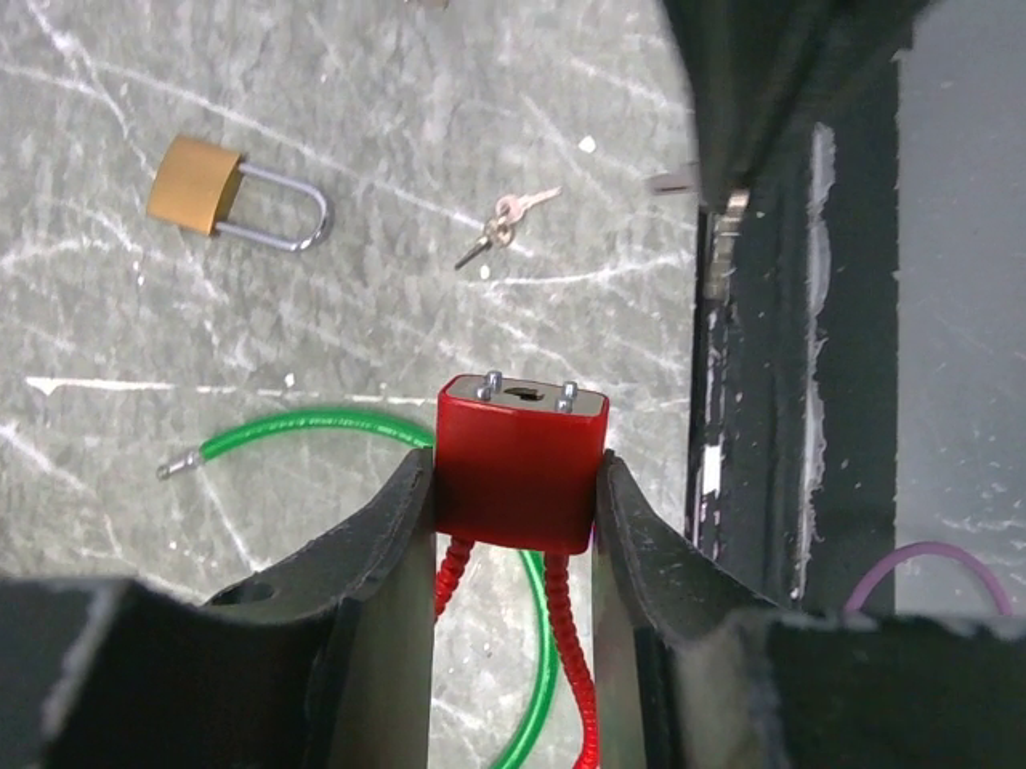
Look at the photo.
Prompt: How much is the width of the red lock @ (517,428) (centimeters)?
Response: 3.2 cm

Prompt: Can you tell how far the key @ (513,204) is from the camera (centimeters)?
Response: 44.7 cm

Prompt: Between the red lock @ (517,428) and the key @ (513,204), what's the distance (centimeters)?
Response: 34.1 cm

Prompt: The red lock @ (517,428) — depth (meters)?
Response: 0.131 m

